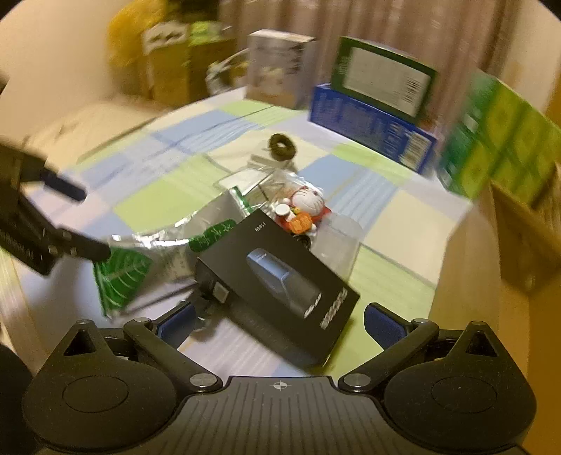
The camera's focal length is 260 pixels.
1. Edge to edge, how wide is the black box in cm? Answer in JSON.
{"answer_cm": 8}
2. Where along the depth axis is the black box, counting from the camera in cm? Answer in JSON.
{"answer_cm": 19}
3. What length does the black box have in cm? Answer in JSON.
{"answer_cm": 12}
